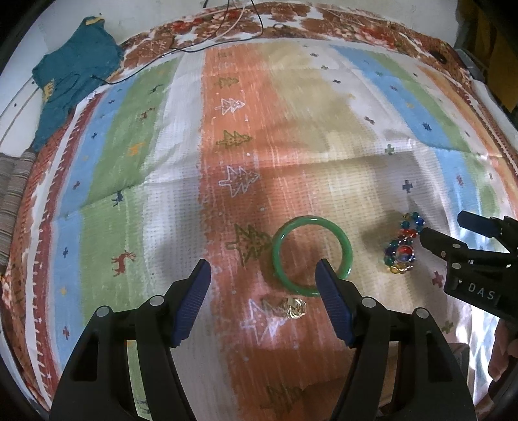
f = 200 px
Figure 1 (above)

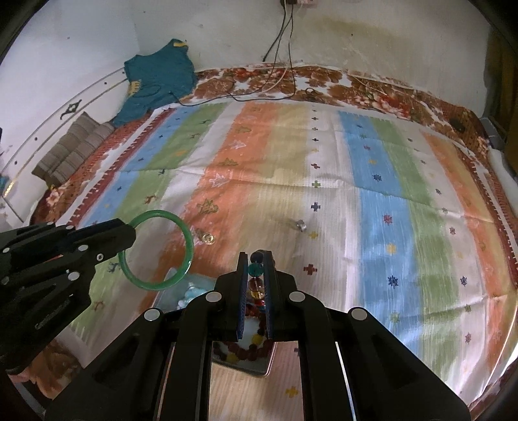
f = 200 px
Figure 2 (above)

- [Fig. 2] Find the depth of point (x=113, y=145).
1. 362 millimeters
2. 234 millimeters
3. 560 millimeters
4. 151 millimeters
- 3
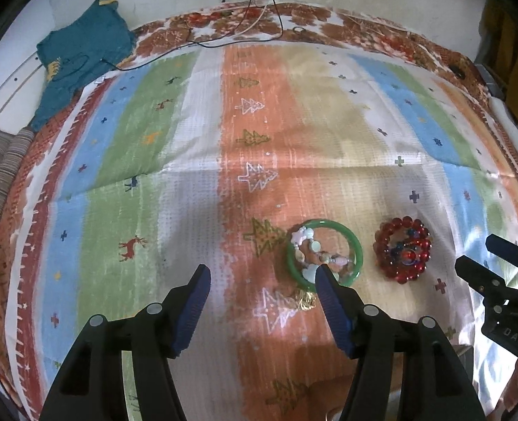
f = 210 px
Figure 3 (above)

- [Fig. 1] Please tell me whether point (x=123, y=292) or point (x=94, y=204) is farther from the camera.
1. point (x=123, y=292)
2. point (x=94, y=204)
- 2
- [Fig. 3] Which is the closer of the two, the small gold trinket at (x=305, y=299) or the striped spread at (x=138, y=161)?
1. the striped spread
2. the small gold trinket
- 2
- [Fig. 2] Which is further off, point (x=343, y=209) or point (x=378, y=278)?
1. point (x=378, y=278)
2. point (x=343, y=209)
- 2
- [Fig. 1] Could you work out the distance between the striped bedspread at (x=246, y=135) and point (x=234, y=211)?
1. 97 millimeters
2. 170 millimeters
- 1
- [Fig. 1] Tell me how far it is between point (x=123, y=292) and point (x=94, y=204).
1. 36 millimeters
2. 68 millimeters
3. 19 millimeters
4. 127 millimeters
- 4
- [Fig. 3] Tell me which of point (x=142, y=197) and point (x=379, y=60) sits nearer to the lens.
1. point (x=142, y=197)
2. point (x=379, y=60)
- 1
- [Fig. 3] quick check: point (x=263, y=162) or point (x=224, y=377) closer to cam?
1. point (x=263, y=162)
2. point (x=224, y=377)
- 2
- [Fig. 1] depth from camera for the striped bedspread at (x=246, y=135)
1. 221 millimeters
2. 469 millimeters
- 1
